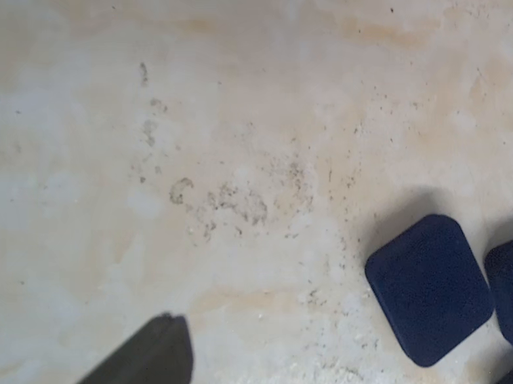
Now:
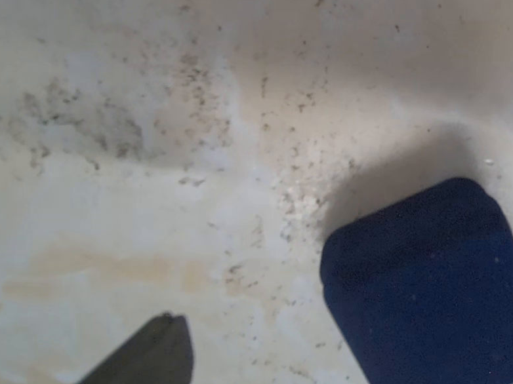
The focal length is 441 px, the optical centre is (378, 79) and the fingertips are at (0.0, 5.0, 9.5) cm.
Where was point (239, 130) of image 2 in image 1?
[317, 202]
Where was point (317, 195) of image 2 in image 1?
[358, 236]
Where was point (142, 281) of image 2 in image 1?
[258, 308]
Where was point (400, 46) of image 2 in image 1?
[393, 148]
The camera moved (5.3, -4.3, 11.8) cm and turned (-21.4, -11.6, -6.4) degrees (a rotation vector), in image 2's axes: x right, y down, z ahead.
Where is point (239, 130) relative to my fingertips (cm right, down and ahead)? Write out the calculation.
In image 1: (317, 202)
Lens distortion: small
Without the rotation = (317, 202) rotated by (21.4, 11.6, 6.4) degrees = (404, 31)
Disparity in x = 404 − 239 = 165 px
Pixels from centre = 404 − 378 = 26 px
Depth = (focal length × move right − pixels from centre × move ahead) / disparity = (441 × 5.3 − 26 × 11.8) / 165 = (2337.3 − 306.8) / 165 = 2030.5 / 165 = 12.3 cm
Right of the camera = (x − centre x) × depth / focal length = (239 − 378) × 12.3 / 441 = -3.9 cm
Down from the camera = (y − centre y) × depth / focal length = (130 − 79) × 12.3 / 441 = 1.4 cm
Offset = (right, down, depth) − fingertips = (-3.9, 1.4, 12.3) − (0.0, 5.0, 9.5) = (-3.9, -3.6, 2.8) cm
Is that point where the fingertips would close? no
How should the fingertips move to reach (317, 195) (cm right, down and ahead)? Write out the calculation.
In image 1: (358, 236)
Lens distortion: small
Without the rotation = (358, 236) rotated by (21.4, 11.6, 6.4) degrees = (440, 67)
Disparity in y = 67 − 195 = -128 px
Pixels from centre = 67 − 79 = -12 px
Depth = (focal length × move down − pixels from centre × move ahead) / disparity = (441 × (-4.3) − (-12) × 11.8) / (-128) = (-1896.3 − (-141.6)) / (-128) = -1754.7 / (-128) = 13.7 cm
Right of the camera ≈ -1.9 cm
Down from the camera ≈ 3.4 cm
Offset = (right, down, depth) − fingertips = (-1.9, 3.4, 13.7) − (0.0, 5.0, 9.5) = (-1.9, -1.6, 4.2) cm
Is that point where the fingertips would close? no
